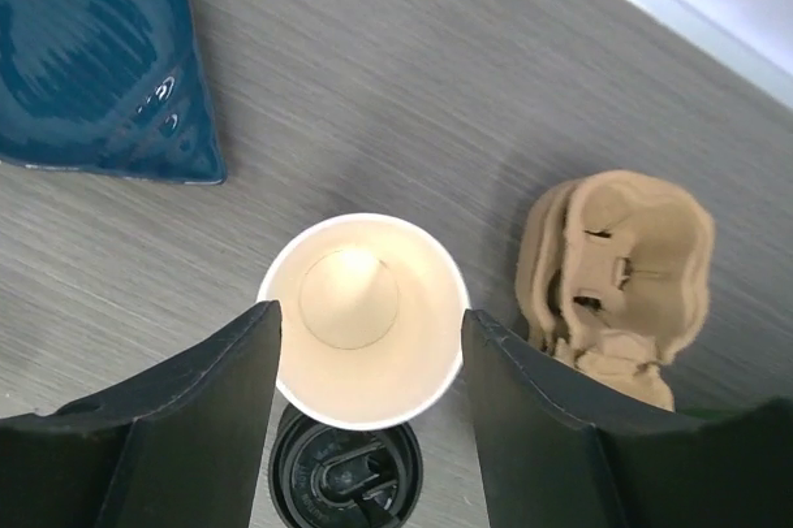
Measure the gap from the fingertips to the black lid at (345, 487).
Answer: 17.3 centimeters
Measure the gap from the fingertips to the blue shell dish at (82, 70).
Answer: 27.7 centimeters
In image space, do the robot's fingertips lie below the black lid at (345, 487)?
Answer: no
